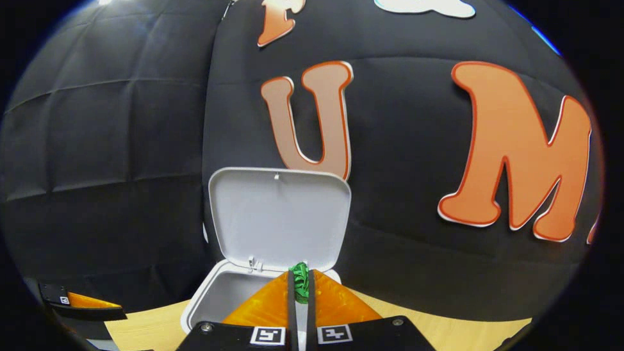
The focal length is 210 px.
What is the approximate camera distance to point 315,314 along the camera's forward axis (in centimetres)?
8.0

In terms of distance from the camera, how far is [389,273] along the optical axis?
14.48 inches

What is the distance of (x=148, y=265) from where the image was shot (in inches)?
17.82

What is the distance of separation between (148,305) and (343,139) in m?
0.89

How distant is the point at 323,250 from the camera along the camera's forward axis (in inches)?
11.44

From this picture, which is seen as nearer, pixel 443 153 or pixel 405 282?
pixel 443 153

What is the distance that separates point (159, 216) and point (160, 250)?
13.3 centimetres

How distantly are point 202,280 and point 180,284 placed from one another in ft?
0.32

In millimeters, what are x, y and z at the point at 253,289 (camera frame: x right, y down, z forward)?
(-105, 241, 317)

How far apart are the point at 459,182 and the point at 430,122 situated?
0.12 metres

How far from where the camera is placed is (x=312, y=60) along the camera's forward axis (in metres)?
0.41

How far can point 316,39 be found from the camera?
0.39m

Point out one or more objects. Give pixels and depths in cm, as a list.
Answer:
- crumpled paper (300,279): 12.5 cm

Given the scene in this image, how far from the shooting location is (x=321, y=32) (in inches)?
14.68

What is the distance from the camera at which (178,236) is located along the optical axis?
1.824ft

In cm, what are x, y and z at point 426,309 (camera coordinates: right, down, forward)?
(27.8, 34.3, 31.8)

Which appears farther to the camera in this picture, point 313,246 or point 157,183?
point 157,183
